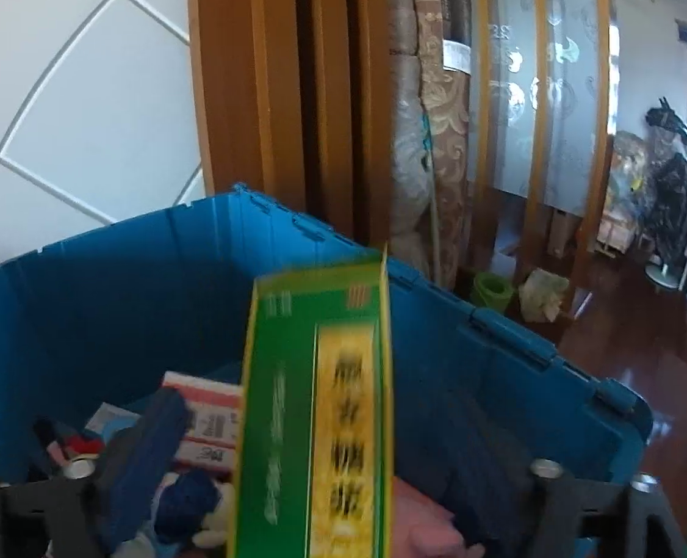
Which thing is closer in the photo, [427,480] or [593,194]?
[427,480]

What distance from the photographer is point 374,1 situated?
0.737m

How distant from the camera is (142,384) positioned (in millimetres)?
532

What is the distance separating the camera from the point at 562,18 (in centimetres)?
81.0

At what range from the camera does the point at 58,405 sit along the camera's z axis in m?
0.390

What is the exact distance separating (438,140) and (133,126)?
827mm

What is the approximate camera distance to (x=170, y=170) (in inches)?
29.00

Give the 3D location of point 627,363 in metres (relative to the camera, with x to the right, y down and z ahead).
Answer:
(1.661, 0.472, 1.679)

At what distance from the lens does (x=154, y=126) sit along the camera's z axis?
673mm

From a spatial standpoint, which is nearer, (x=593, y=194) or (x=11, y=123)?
(x=11, y=123)

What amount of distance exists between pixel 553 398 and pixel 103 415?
0.597 metres

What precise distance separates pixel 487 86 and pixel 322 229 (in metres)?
1.036

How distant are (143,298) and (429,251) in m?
0.898

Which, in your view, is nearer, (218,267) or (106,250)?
(106,250)

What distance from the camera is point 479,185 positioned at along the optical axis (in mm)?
1254

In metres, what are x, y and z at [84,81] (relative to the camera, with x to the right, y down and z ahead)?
(-0.498, -0.395, 0.531)

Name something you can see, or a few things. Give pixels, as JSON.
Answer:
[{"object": "blurred green box", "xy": [321, 457]}]

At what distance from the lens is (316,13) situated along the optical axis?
2.198ft
